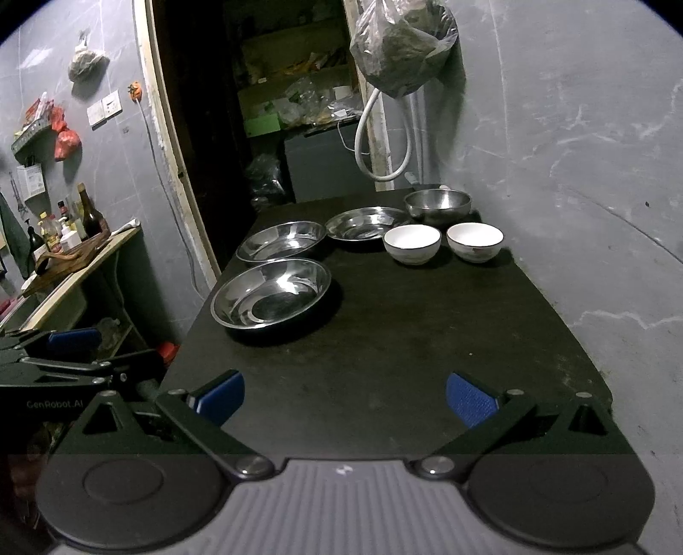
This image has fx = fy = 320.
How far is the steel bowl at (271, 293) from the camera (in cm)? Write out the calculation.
Physical size ~ 16.3 cm
Edges: (211, 314), (330, 273)
Apparent size = sqrt((330 - 211)**2 + (314 - 273)**2) = 126 px
Depth = focal length * physical size / apparent size = 320 * 16.3 / 126 = 41.4 cm
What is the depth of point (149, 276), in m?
1.168
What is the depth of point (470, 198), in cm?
52.0
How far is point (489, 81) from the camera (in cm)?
36.5
